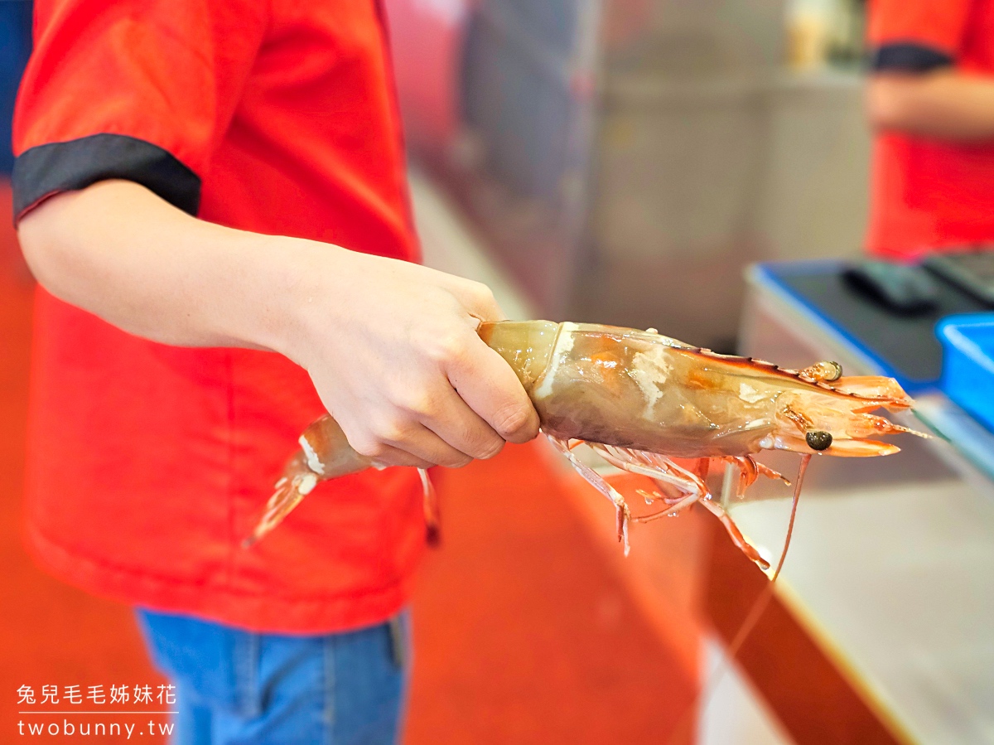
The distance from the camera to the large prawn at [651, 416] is 58.4 cm.
